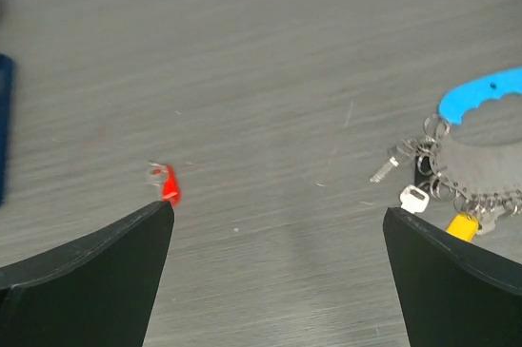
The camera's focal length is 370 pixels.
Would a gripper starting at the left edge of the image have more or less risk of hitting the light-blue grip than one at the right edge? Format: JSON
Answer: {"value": "less"}
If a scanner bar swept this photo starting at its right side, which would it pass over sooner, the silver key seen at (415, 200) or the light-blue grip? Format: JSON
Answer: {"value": "the light-blue grip"}
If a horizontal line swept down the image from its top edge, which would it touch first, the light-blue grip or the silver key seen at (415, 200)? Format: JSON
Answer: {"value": "the light-blue grip"}
